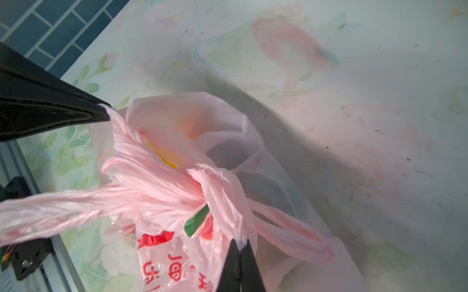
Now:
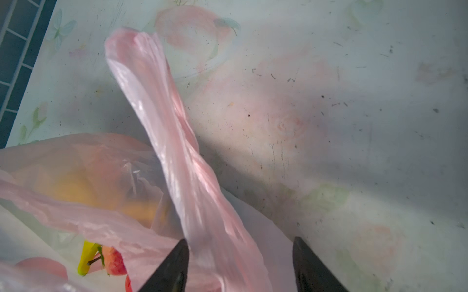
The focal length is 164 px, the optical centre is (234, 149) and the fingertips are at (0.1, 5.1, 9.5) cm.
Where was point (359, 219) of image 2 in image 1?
[418, 290]
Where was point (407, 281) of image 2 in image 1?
out of view
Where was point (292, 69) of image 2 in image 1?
[382, 122]
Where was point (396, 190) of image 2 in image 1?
[464, 276]
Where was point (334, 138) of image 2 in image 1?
[411, 202]
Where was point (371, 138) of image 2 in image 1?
[450, 217]
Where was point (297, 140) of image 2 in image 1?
[372, 189]
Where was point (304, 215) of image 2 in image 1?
[361, 264]
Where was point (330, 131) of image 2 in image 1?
[408, 194]
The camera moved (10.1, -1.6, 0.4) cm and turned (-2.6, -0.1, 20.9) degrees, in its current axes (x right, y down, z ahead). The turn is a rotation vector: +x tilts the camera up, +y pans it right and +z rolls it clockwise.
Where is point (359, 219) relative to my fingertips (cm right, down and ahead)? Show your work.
Match in image 1: (418, 290)
Lens distortion: small
With the camera's turn undone = (418, 290) rotated by (2.6, 0.1, -20.9) degrees = (450, 206)
Disparity in x = 450 - 359 = 91 px
Pixels from centre = 450 - 234 = 216 px
Depth = (focal length * move right - pixels from centre * move ahead) / disparity = (164 * 10.1 - 216 * 0.4) / 91 = (1656.4 - 86.4) / 91 = 1570 / 91 = 17.3 cm
Right of the camera ~ 13.1 cm
Down from the camera ~ 6.9 cm
Offset = (right, down, depth) - fingertips = (13.1, 6.9, 17.3) - (0.1, 5.1, 9.5) = (13.0, 1.8, 7.8) cm
Between the fingers? no
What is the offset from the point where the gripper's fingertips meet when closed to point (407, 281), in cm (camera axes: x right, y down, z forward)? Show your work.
Match in image 1: out of view, so can't triangulate
Estimated depth ~ 15.8 cm
Right of the camera ~ 16.7 cm
Down from the camera ~ 11.9 cm
Offset = (right, down, depth) - fingertips = (16.7, 11.9, 15.8) - (0.1, 5.1, 9.5) = (16.6, 6.8, 6.3) cm
Between the fingers? no
